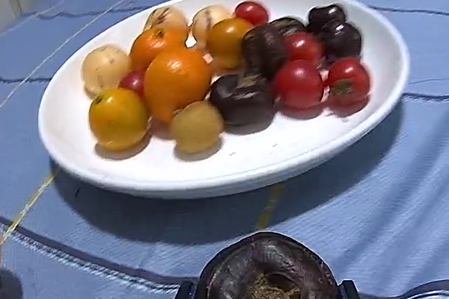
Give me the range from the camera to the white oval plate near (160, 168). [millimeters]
It's roughly 227 millimeters from the lens.
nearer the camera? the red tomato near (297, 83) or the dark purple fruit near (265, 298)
The dark purple fruit is closer to the camera.
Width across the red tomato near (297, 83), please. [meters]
I'd say 0.029 meters.
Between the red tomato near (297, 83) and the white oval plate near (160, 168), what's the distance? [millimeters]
96 millimeters or so.
